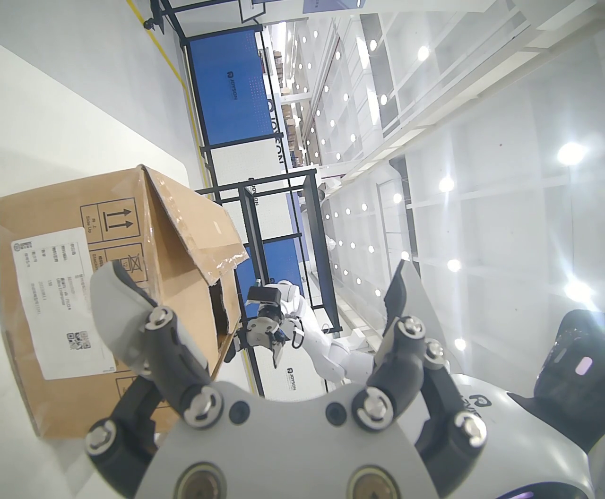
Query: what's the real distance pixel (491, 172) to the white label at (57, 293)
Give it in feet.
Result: 17.8
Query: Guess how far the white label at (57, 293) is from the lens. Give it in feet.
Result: 0.5
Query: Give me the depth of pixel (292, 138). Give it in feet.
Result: 19.0
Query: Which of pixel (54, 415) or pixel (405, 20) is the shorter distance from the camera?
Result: pixel (54, 415)
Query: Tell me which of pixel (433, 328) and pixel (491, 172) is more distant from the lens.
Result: pixel (491, 172)
